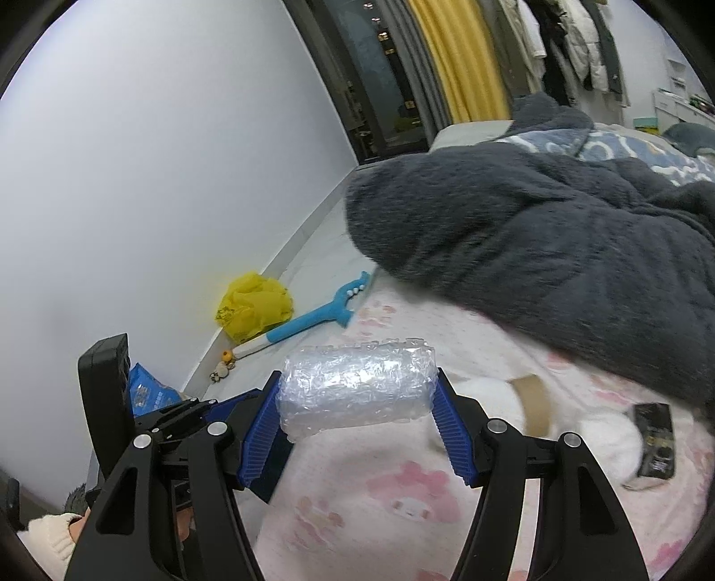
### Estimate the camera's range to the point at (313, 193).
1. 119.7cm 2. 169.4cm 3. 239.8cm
2

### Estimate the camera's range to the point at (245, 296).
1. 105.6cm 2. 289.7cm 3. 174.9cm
1

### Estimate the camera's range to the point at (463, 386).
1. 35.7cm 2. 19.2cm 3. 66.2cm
2

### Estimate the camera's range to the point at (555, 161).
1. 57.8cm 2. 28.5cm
2

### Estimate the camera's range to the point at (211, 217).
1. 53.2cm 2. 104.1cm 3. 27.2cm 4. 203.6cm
2

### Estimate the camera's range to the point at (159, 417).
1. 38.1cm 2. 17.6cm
2

